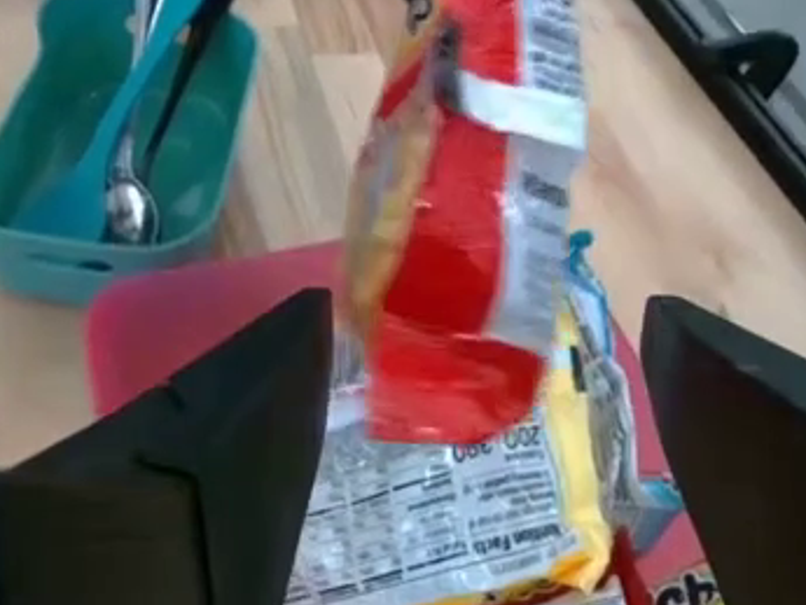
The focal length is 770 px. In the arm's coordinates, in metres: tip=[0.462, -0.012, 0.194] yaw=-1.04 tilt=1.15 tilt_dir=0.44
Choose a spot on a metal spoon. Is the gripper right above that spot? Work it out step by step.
Metal spoon: at (127, 199)
Going straight down, the gripper lands at: (493, 324)
Error right in the picture ≈ -0.106 m
Error up in the picture ≈ 0.170 m
Picture right, in the arm's axes = (cos(yaw), sin(yaw)) = (cos(-1.04), sin(-1.04)) = (0.506, -0.862)
Picture up, in the arm's axes = (-sin(yaw), cos(yaw)) = (0.862, 0.506)
Move = error right × picture right + error up × picture up = -0.106 × (0.506, -0.862) + 0.170 × (0.862, 0.506) = (0.093, 0.177) m
Target = tip + move = (0.462, -0.012) + (0.093, 0.177) = (0.555, 0.165) m
Length of the move = √(0.093² + 0.177²) = 0.200 m
Lined up (within 0.02 m)? 0.200 ≥ 0.02, so no
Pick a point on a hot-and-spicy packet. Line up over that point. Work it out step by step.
Hot-and-spicy packet: at (475, 145)
Going straight down, the gripper lands at: (493, 324)
Error right in the picture ≈ -0.007 m
Error up in the picture ≈ 0.017 m
Picture right, in the arm's axes = (cos(yaw), sin(yaw)) = (cos(-1.04), sin(-1.04)) = (0.506, -0.862)
Picture up, in the arm's axes = (-sin(yaw), cos(yaw)) = (0.862, 0.506)
Move = error right × picture right + error up × picture up = -0.007 × (0.506, -0.862) + 0.017 × (0.862, 0.506) = (0.011, 0.015) m
Target = tip + move = (0.462, -0.012) + (0.011, 0.015) = (0.473, 0.003) m
Length of the move = √(0.011² + 0.015²) = 0.019 m
Lined up already (within 0.02 m)? 0.019 < 0.02, so yes
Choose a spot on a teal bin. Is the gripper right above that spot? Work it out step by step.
Teal bin: at (50, 269)
Going straight down, the gripper lands at: (493, 324)
Error right in the picture ≈ -0.121 m
Error up in the picture ≈ 0.121 m
Picture right, in the arm's axes = (cos(yaw), sin(yaw)) = (cos(-1.04), sin(-1.04)) = (0.506, -0.862)
Picture up, in the arm's axes = (-sin(yaw), cos(yaw)) = (0.862, 0.506)
Move = error right × picture right + error up × picture up = -0.121 × (0.506, -0.862) + 0.121 × (0.862, 0.506) = (0.043, 0.166) m
Target = tip + move = (0.462, -0.012) + (0.043, 0.166) = (0.505, 0.154) m
Length of the move = √(0.043² + 0.166²) = 0.171 m
Lined up (within 0.02 m)? 0.171 ≥ 0.02, so no
